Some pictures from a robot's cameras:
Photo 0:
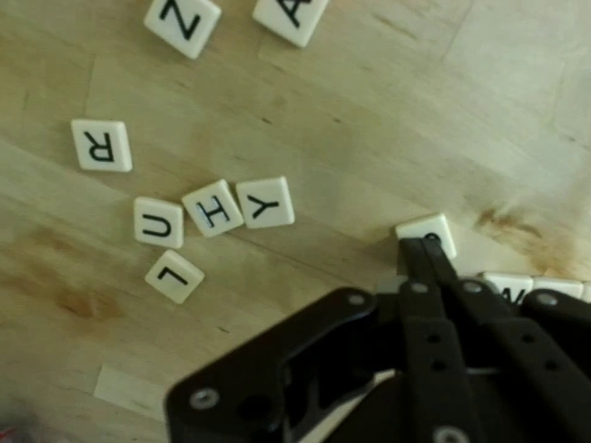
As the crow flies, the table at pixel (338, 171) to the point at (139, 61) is 3.1 inches.
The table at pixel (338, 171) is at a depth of 6.5 inches.
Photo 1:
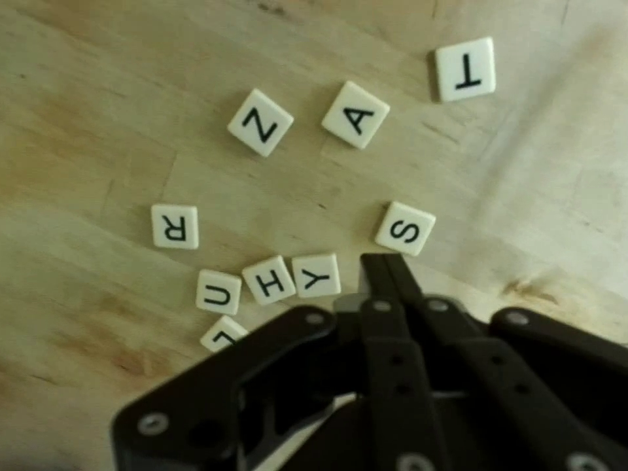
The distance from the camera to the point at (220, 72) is 7.0 inches.
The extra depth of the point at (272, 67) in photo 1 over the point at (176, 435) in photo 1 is 3.7 inches.
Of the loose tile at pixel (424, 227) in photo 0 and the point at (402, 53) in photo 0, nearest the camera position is the point at (402, 53) in photo 0.
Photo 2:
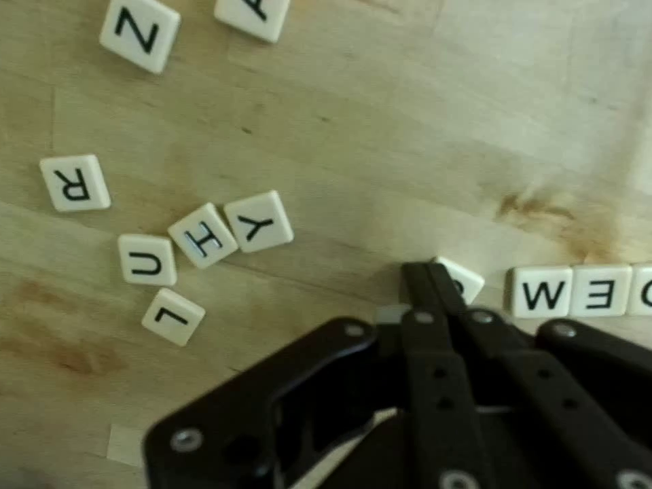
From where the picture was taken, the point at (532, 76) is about 5.7 inches away.
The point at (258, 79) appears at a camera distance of 6.0 inches.
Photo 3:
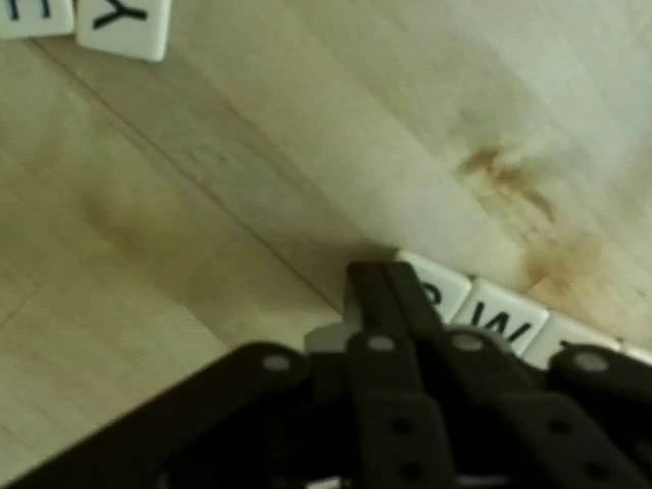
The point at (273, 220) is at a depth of 6.8 inches.
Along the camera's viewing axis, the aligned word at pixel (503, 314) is 7.0 inches out.
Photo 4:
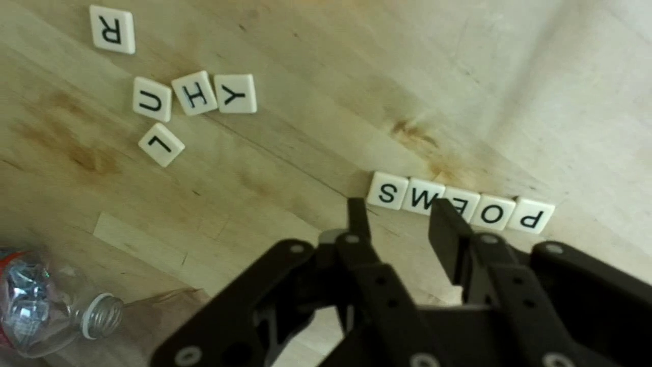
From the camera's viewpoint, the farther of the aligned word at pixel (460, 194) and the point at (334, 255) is the aligned word at pixel (460, 194).
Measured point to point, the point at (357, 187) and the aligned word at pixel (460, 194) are 2.1 inches apart.
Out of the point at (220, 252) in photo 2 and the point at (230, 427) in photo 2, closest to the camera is the point at (230, 427) in photo 2.
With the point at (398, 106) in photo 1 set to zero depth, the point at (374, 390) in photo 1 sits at -3.6 inches.
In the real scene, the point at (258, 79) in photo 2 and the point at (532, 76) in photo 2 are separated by 3.2 inches, point to point.
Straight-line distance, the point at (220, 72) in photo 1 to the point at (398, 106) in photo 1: 2.6 inches.
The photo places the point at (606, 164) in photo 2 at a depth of 6.0 inches.
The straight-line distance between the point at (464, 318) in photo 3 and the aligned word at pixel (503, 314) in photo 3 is 0.3 inches.
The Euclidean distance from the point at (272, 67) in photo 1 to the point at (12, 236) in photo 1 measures 5.4 inches.
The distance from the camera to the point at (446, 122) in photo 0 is 5.9 inches.
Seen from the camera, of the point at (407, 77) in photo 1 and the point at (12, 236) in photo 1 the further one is the point at (12, 236) in photo 1.
